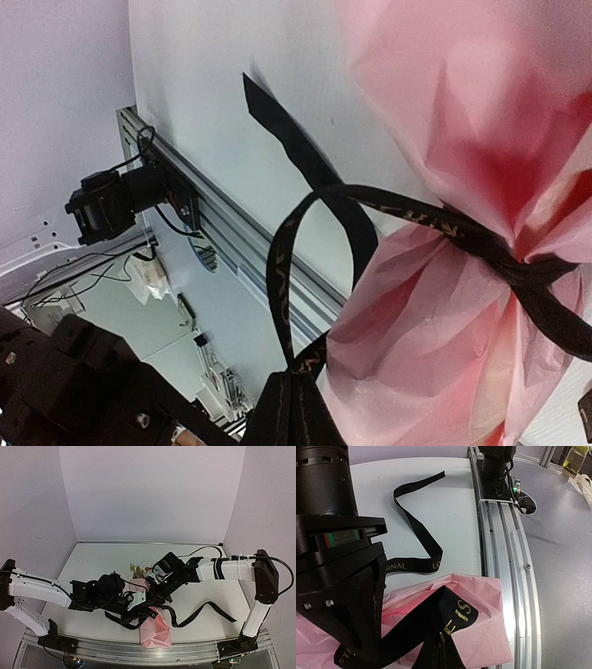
Can you tell me whether the ribbon at <463, 237> or the point at <238, 274> is closer to the camera?
a: the point at <238, 274>
b: the ribbon at <463, 237>
Answer: b
From where the camera stands, is the point at <372, 163> or the point at <399, 290> closer?
a: the point at <399, 290>
b: the point at <372, 163>
Answer: a
Which is closer: the point at <493, 294>, the point at <201, 144>?
a: the point at <493, 294>
b: the point at <201, 144>
Answer: a
Depth check: which is nearer the camera, the point at <496, 433> or the point at <332, 305>?
a: the point at <496, 433>
b: the point at <332, 305>
Answer: a
